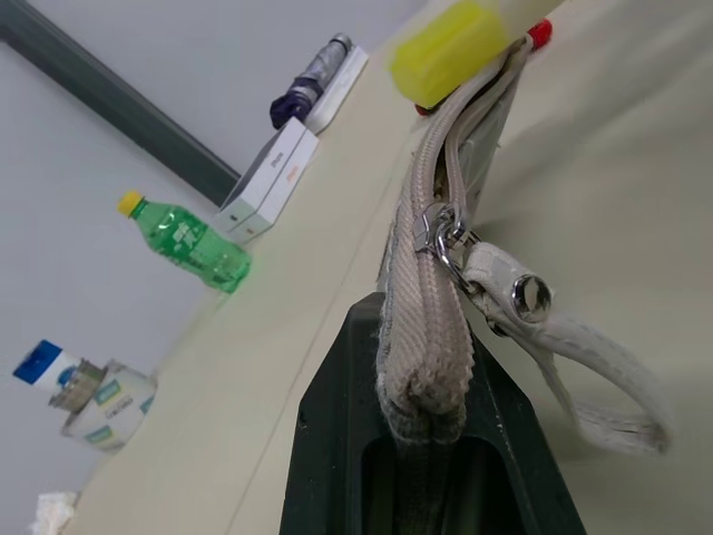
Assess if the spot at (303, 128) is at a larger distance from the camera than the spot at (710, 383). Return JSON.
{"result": true}
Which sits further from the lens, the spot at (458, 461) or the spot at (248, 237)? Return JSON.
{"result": "spot at (248, 237)"}
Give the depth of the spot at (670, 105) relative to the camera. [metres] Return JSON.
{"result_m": 0.179}
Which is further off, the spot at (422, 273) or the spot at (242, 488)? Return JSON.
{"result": "spot at (242, 488)"}
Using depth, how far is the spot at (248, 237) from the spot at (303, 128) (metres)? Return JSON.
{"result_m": 0.181}
